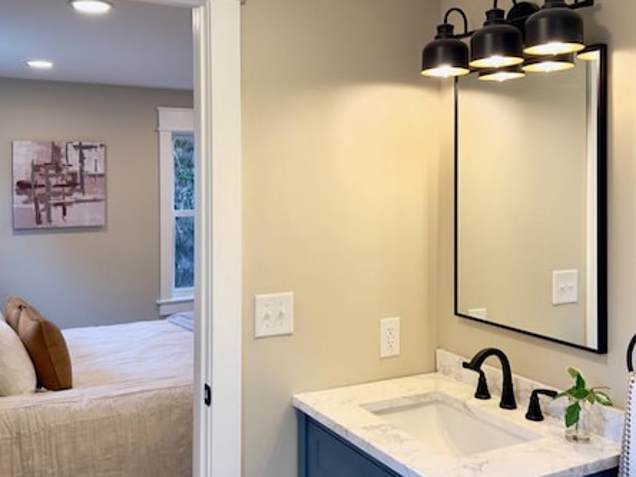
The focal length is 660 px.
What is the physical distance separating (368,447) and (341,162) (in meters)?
0.84

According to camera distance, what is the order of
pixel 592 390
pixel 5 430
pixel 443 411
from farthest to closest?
pixel 5 430 → pixel 443 411 → pixel 592 390

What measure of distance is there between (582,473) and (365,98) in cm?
118

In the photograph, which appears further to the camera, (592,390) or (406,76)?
(406,76)

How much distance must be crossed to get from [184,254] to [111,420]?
8.21ft

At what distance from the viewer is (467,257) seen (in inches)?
83.0

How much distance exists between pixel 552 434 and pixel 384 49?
1.21 m

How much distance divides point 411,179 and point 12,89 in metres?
3.39

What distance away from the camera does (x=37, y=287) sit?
4574mm

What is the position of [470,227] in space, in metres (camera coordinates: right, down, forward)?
(0.47, -0.04, 2.10)

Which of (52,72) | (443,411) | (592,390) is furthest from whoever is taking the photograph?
(52,72)

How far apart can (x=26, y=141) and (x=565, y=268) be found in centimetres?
384

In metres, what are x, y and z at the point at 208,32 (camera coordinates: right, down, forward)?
(-0.30, -0.56, 1.77)

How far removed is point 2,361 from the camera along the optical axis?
8.99 ft

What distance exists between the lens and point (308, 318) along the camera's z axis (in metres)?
1.98

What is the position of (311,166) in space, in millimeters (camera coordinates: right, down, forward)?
(-20, -211, 1957)

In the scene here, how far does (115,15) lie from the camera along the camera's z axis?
2.78 metres

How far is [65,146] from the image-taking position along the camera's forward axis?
459cm

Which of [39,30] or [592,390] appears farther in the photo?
[39,30]

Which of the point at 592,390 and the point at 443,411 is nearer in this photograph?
the point at 592,390

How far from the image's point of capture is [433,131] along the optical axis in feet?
7.17

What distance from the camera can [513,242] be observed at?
1.98 meters

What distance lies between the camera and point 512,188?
1971 mm
